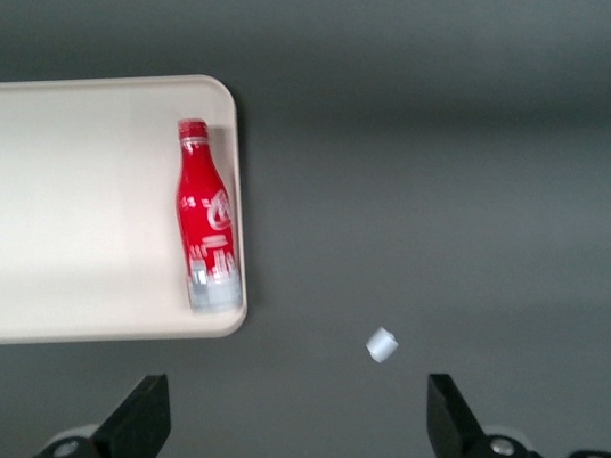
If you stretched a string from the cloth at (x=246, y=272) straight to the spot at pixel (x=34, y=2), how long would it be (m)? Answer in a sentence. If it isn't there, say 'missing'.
missing
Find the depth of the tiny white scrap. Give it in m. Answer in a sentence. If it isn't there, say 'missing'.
From the lens, the tiny white scrap is about 0.484 metres away.
